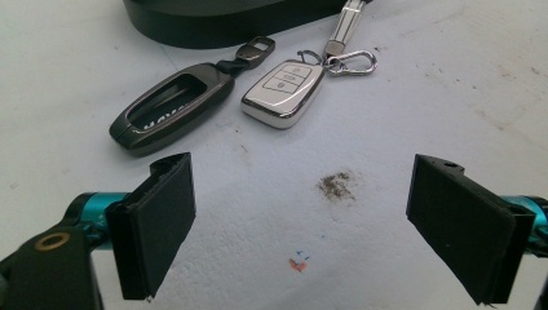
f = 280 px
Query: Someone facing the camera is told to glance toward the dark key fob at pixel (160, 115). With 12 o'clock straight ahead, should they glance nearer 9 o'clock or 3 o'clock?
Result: 3 o'clock
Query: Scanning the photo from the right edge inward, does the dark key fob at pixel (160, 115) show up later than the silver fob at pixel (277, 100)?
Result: yes
